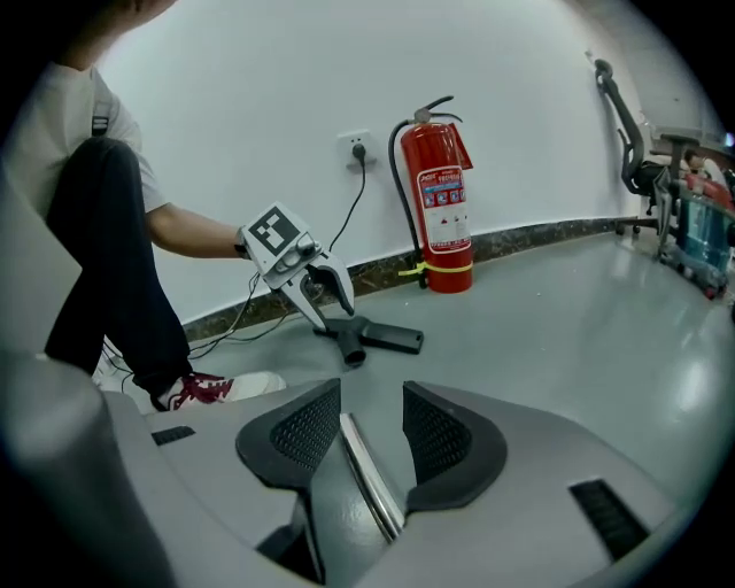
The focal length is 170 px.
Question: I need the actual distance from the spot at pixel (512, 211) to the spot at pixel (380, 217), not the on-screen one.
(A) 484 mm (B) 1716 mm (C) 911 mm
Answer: A

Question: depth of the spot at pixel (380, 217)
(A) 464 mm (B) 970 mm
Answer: A

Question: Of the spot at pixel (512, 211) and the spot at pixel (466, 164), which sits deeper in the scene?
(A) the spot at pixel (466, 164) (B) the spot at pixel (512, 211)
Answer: B

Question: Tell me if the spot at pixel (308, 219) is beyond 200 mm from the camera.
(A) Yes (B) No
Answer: A

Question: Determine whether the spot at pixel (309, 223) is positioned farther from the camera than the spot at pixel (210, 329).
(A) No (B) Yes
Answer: A

